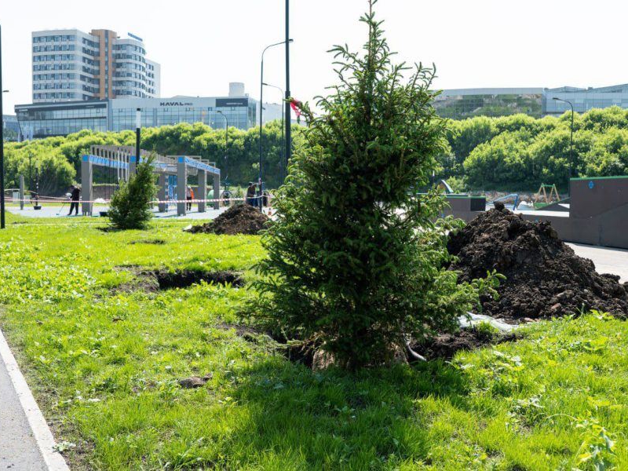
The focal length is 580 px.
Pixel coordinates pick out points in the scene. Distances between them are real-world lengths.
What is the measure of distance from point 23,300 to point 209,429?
576 centimetres

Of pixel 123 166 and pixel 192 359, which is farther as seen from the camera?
pixel 123 166

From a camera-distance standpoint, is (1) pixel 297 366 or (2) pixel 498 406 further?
(1) pixel 297 366

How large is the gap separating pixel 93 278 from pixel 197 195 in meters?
41.9

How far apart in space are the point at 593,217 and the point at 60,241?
48.7ft

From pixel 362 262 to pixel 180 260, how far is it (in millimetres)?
7032

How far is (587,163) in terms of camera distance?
227 feet

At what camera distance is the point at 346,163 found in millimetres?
4935

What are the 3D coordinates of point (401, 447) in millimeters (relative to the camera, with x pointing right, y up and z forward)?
(543, -1314, 3601)

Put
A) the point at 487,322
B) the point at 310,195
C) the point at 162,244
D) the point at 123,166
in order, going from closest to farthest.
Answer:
1. the point at 310,195
2. the point at 487,322
3. the point at 162,244
4. the point at 123,166

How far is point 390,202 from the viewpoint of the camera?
498 cm

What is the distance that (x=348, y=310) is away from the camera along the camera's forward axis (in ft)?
16.7

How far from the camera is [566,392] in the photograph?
14.3 feet

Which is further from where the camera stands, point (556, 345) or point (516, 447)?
point (556, 345)

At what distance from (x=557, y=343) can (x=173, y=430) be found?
3.71 m

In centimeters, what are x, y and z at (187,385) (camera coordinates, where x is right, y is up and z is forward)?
(-107, -126, 484)

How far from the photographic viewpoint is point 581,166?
7054 cm

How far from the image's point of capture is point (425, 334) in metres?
5.04

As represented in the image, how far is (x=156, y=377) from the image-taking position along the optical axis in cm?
497

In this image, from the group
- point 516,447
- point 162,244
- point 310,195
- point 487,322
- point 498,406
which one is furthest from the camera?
point 162,244

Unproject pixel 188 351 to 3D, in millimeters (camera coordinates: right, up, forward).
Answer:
(-1259, -1156, 5754)

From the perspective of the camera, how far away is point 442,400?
14.2ft

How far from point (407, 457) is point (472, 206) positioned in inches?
774
